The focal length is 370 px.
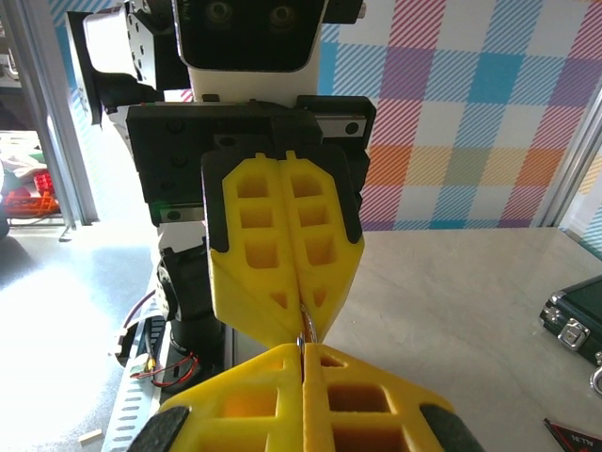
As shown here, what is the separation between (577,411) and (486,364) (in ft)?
0.34

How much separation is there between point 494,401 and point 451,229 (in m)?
0.48

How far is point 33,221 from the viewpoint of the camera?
0.71 metres

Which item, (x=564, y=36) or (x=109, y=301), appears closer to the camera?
(x=109, y=301)

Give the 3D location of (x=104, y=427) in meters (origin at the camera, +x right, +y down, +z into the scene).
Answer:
(-0.202, 0.212, 0.386)

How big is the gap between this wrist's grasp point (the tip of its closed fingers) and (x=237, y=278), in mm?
32

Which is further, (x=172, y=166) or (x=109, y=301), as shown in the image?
(x=109, y=301)

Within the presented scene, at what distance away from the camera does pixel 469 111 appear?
2.319 ft

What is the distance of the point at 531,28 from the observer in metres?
0.64

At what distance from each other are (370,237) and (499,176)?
32.9 cm

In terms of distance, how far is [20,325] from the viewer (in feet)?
1.61

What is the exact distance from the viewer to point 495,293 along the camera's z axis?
2.008ft

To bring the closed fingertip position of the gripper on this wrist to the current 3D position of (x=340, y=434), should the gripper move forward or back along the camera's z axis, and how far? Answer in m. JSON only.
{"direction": "back", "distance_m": 0.034}

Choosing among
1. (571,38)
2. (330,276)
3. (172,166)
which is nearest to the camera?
(330,276)

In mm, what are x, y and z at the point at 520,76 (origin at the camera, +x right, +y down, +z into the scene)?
(418, -281, 682)

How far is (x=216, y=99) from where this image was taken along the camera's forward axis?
0.15m

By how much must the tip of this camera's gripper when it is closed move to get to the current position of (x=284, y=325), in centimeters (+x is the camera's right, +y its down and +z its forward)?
(-0.5, -0.7, 1.4)

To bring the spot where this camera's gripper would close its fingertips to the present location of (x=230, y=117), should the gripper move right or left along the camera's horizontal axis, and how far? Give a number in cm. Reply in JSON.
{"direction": "left", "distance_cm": 2.6}

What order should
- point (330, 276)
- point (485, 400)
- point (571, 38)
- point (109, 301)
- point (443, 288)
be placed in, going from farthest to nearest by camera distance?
point (571, 38)
point (443, 288)
point (109, 301)
point (485, 400)
point (330, 276)

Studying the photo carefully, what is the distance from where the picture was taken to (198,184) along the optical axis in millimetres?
155

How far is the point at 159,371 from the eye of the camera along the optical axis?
1.429ft

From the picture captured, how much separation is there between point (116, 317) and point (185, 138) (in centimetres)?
45.9

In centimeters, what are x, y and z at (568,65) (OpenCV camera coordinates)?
(50.8, -30.2, 68.4)

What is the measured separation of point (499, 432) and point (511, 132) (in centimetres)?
57.7

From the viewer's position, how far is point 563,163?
79.9 centimetres

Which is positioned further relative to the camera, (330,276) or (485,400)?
(485,400)

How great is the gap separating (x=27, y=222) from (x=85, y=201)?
0.12 meters
